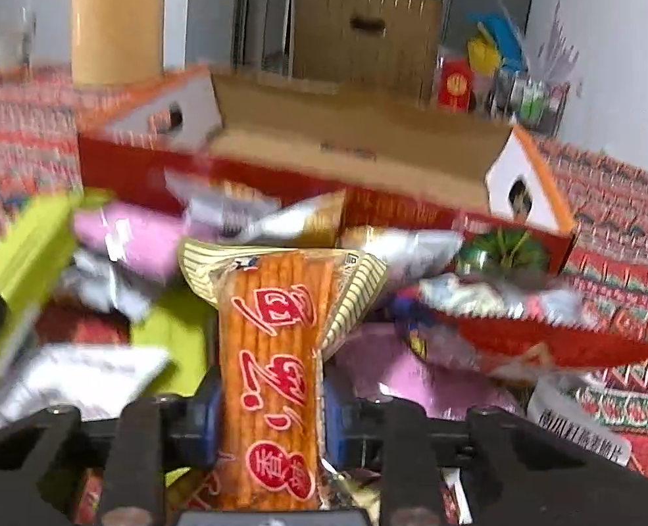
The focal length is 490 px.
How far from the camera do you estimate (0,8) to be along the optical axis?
100.72 inches

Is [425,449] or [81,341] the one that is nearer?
[425,449]

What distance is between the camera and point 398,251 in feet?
0.828

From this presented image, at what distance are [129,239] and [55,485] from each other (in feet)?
0.600

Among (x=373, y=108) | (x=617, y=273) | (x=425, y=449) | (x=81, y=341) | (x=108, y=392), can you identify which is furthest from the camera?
(x=373, y=108)

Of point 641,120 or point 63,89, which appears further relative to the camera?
point 641,120

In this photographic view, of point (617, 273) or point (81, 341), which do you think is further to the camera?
point (617, 273)

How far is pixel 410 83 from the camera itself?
120.0 centimetres

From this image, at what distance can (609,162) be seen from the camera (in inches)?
26.31

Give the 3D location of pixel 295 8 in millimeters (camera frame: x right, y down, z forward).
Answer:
(-60, -632, 1101)

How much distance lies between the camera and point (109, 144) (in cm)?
29.0

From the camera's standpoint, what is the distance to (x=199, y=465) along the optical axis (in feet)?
0.303

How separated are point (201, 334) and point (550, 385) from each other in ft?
0.547

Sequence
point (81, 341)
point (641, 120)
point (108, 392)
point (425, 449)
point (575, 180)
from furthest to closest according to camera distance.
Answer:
point (641, 120) > point (575, 180) > point (81, 341) > point (108, 392) > point (425, 449)

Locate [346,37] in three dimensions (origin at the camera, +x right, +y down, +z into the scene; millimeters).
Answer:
(66, -567, 1141)

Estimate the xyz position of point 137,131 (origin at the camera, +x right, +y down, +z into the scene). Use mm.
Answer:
(-147, -105, 359)

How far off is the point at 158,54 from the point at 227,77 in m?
0.242

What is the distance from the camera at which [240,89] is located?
1.582ft

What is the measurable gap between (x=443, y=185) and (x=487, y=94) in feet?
6.350

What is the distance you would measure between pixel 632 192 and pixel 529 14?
2570mm

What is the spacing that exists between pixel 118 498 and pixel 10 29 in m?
0.792

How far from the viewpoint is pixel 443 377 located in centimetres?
20.5

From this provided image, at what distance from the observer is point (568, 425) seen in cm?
19.1
